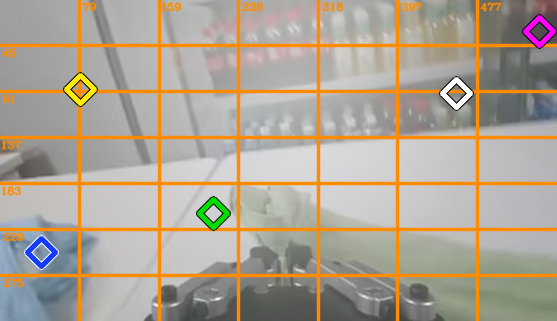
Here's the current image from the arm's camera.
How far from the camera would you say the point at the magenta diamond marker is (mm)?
1136 mm.
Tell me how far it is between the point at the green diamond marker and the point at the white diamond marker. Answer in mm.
1188 mm.
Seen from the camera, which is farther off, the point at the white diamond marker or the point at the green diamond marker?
The point at the white diamond marker.
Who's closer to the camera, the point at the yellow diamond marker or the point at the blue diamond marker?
The point at the blue diamond marker.
